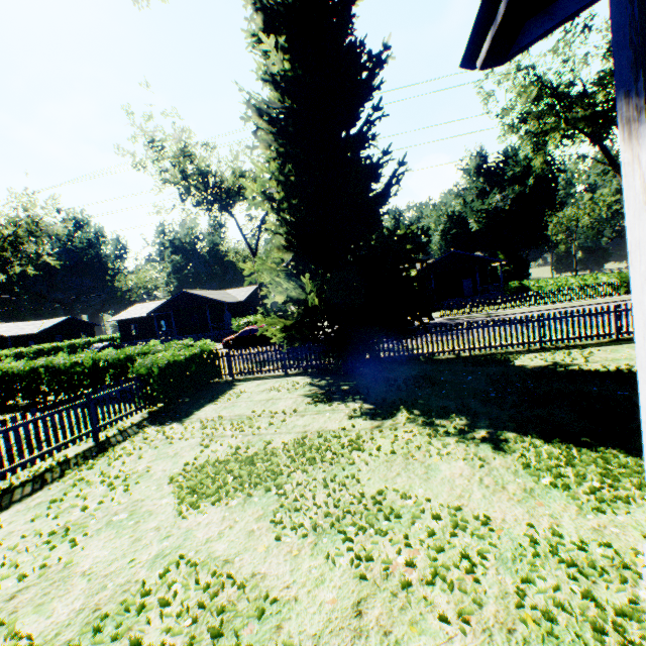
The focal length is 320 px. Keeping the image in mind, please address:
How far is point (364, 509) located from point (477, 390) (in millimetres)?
5453

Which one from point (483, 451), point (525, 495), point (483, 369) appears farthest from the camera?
point (483, 369)

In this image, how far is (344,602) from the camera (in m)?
3.08

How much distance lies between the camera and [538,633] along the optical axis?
258cm

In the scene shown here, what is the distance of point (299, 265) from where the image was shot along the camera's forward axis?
11.7 m

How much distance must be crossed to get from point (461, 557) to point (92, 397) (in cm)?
929

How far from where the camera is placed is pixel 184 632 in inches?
118

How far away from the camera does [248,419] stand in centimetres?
866

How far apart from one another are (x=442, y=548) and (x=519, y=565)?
0.72 m

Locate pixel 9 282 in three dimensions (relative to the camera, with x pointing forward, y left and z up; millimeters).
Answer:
(79688, 77322, 10085)

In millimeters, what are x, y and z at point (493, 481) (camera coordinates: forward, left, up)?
(4578, -2411, -2253)

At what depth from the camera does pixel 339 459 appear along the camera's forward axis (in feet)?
18.9

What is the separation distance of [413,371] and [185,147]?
2524cm

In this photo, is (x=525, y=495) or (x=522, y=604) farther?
(x=525, y=495)

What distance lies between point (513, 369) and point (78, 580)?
35.1 feet

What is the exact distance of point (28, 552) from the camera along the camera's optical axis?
176 inches

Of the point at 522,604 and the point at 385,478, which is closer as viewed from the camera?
the point at 522,604

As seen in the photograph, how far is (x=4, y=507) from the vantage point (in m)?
5.83

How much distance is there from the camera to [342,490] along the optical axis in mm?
4879

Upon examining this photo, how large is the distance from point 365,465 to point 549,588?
2.89m

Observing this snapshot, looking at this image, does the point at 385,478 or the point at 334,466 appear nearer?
the point at 385,478

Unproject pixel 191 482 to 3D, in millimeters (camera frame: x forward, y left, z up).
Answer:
(5641, 2300, -2794)

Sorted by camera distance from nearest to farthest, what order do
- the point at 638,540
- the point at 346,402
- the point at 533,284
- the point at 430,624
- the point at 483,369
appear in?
the point at 430,624, the point at 638,540, the point at 346,402, the point at 483,369, the point at 533,284
